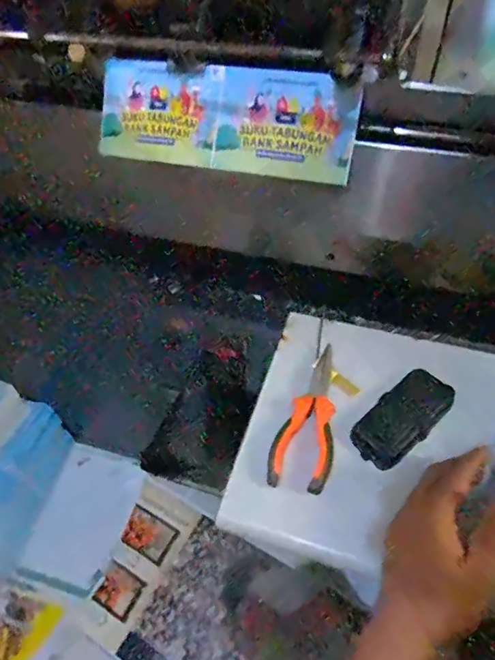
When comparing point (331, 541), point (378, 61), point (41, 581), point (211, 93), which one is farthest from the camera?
point (41, 581)

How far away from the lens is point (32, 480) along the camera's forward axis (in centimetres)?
113.0

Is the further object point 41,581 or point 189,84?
point 41,581

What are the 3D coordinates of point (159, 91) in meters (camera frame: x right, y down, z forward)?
(-0.102, -0.278, 0.585)

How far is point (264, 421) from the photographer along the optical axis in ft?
1.614

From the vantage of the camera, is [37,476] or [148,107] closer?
[148,107]

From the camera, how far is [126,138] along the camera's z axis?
1.996ft

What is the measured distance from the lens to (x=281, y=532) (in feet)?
1.448

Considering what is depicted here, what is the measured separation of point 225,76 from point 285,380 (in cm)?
34.3

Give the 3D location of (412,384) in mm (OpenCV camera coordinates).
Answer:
(160, 53, 487)

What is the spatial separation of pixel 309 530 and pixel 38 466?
2.893 feet

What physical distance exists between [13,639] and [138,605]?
0.250m

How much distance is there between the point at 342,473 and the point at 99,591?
2.610ft

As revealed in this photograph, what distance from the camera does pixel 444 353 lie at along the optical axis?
571mm

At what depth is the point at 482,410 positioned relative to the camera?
22.51 inches

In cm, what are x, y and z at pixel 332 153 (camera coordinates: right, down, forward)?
(9.3, -19.3, 54.8)

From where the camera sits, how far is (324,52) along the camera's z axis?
1.718 feet

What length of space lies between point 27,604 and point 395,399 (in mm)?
946

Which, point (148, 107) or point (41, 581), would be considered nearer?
point (148, 107)

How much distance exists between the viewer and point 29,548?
1113 millimetres

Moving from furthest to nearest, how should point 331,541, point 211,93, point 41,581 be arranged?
point 41,581 → point 211,93 → point 331,541

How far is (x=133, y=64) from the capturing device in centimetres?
59.1

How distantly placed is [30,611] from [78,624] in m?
0.110
